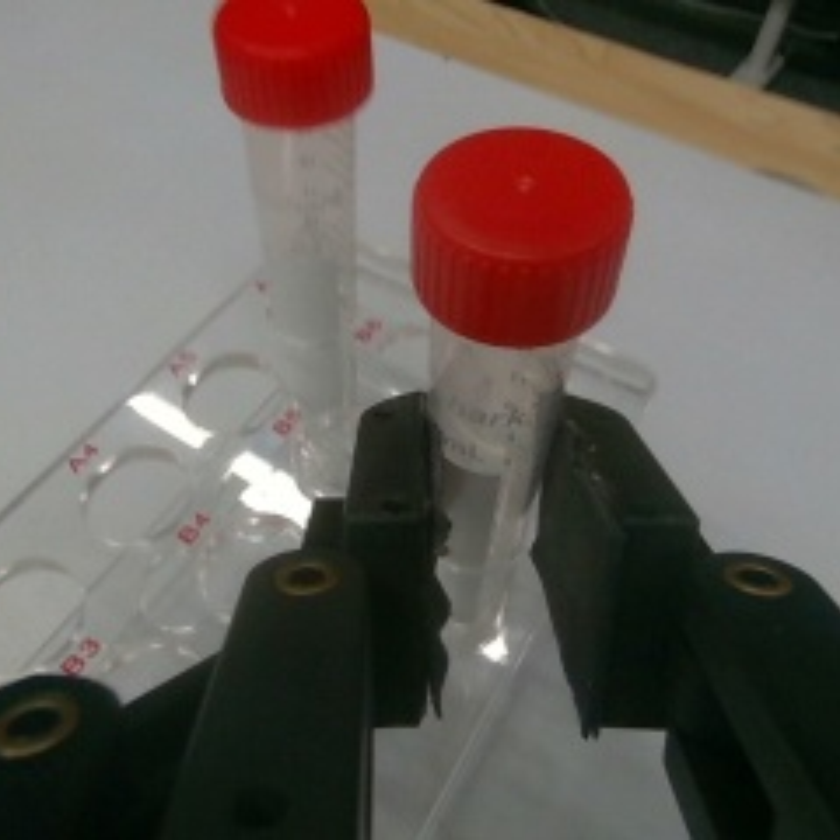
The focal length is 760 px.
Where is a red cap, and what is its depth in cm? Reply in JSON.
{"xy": [523, 204], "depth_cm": 5.9}
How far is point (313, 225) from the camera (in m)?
0.115
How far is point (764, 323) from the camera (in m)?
0.245
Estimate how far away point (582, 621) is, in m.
0.081
